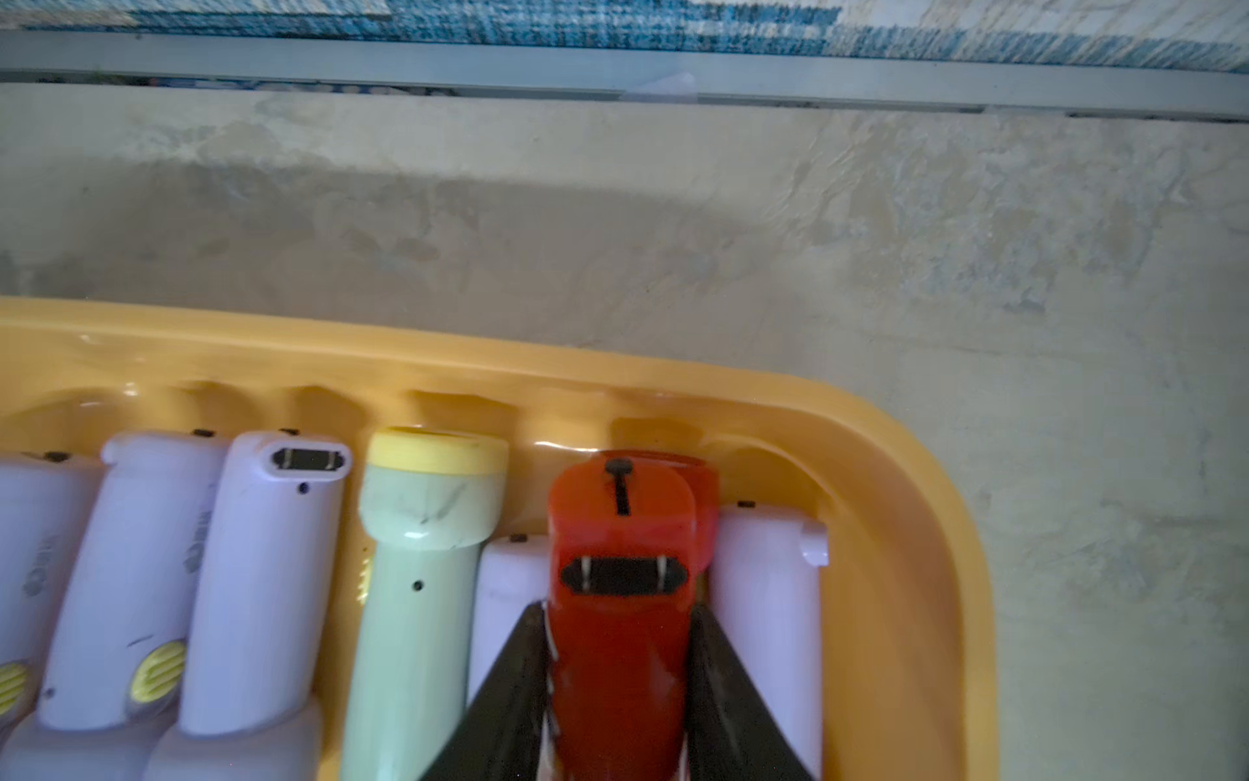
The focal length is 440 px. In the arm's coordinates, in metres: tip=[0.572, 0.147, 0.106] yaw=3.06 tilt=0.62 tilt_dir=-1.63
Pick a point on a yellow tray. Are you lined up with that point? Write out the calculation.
Yellow tray: pixel (886, 703)
Going straight down, the gripper lands at: (619, 637)
Error right in the picture: about 0.080 m
Error up in the picture: about -0.031 m
Picture right, in the arm's axes = (cos(yaw), sin(yaw)) = (cos(3.06), sin(3.06)) = (-0.997, 0.082)
Picture up, in the arm's axes = (-sin(yaw), cos(yaw)) = (-0.082, -0.997)
Move = error right * picture right + error up * picture up = 0.080 * (-0.997, 0.082) + (-0.031) * (-0.082, -0.997) = (-0.077, 0.037) m
Goal = tip + move = (0.572, 0.147) + (-0.077, 0.037) = (0.495, 0.184) m
Length of the move = sqrt((-0.077)^2 + 0.037^2) = 0.085 m
Lined up (within 0.02 m)? 0.085 >= 0.02, so no
